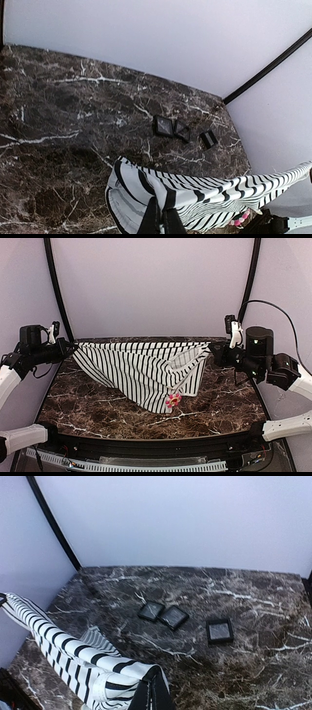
how far apart the spot at [105, 488] and the spot at [160, 502]
I need it in inches. Answer: 8.9 inches
How far is the spot at [63, 573] from where the picture was taken? I need it in inches. Answer: 34.2 inches
Would you say the spot at [194, 629] or the spot at [197, 697] is farther from the camera? Answer: the spot at [194, 629]
Is the spot at [105, 488] more than 50 inches from where the picture was taken? Answer: no
Which is nearer in depth, the spot at [32, 655] or the spot at [95, 518]? Answer: the spot at [32, 655]
